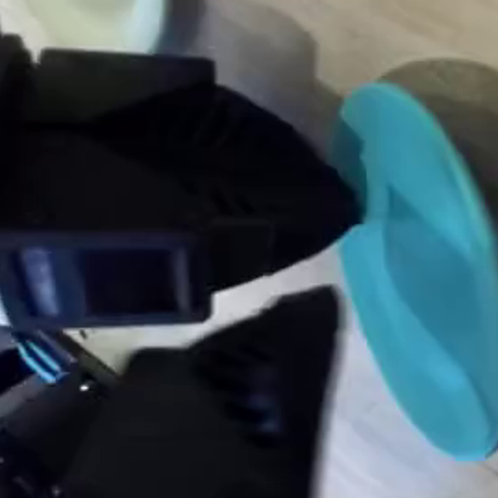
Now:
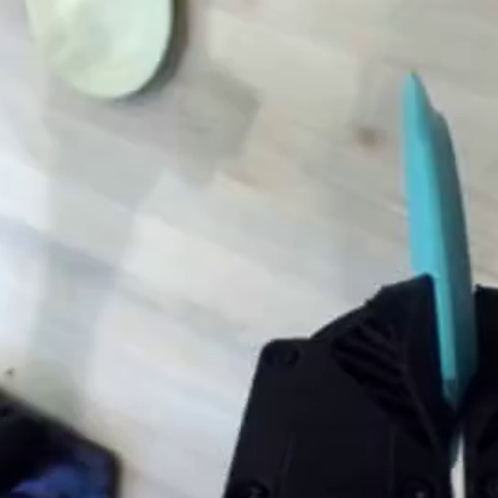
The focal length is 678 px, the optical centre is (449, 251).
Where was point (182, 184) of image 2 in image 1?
hidden
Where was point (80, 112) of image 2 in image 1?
hidden
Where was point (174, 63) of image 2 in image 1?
[188, 25]
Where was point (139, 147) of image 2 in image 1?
hidden
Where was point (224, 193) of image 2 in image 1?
hidden
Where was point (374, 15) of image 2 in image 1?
out of view
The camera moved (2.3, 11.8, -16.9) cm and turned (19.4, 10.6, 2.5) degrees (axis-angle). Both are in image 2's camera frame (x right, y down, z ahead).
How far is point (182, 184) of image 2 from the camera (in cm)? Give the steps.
In image 1: hidden, so can't triangulate
Depth by eye ≈ 42.6 cm
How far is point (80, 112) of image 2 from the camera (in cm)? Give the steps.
In image 1: hidden, so can't triangulate
Depth by eye ≈ 44.3 cm
